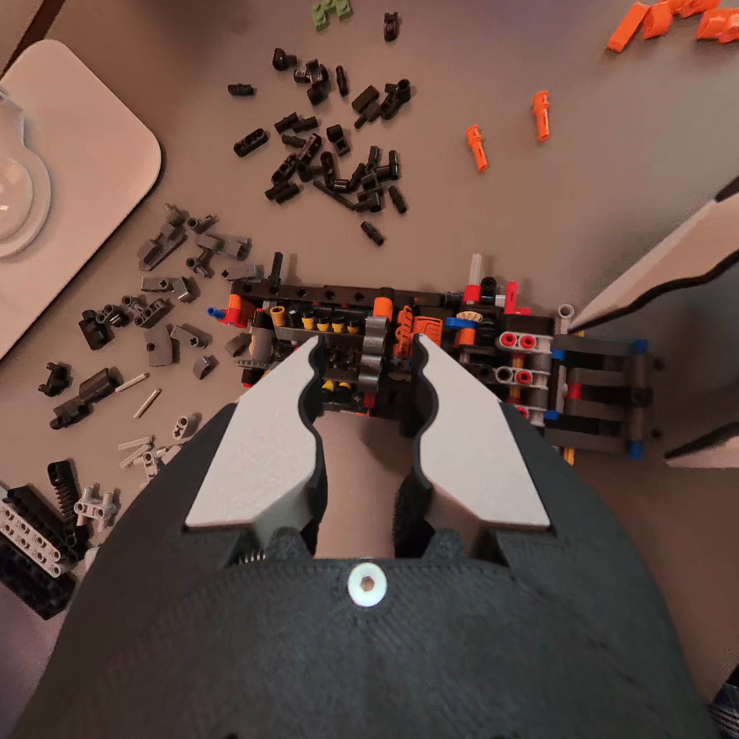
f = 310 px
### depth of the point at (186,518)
6.2 cm.

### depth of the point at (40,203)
22.1 cm.

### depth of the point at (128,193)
21.5 cm.

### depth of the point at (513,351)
14.1 cm.

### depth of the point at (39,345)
22.3 cm.

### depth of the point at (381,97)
19.3 cm.

